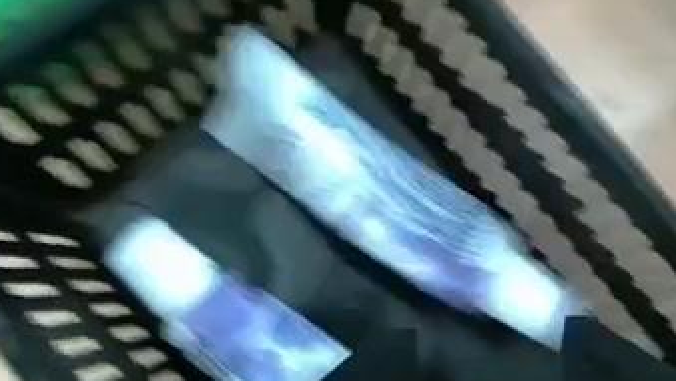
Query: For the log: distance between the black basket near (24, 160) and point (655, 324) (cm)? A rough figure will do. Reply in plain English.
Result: The distance is about 14 cm.
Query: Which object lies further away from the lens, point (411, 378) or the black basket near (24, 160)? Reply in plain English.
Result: The farther one is the black basket near (24, 160).
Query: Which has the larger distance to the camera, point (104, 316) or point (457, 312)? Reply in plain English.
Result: Point (457, 312).
